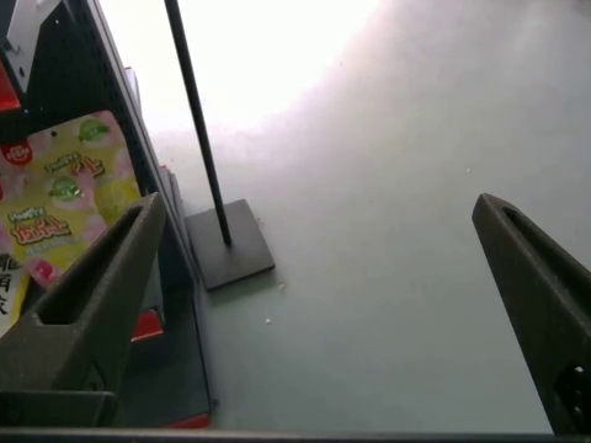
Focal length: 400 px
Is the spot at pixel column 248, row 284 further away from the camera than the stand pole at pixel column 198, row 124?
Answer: yes
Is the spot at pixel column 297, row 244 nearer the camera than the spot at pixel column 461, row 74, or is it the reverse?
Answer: That would be the spot at pixel column 297, row 244.
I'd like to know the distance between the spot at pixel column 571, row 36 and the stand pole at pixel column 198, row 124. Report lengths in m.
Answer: Roughly 2.15 meters in a straight line.
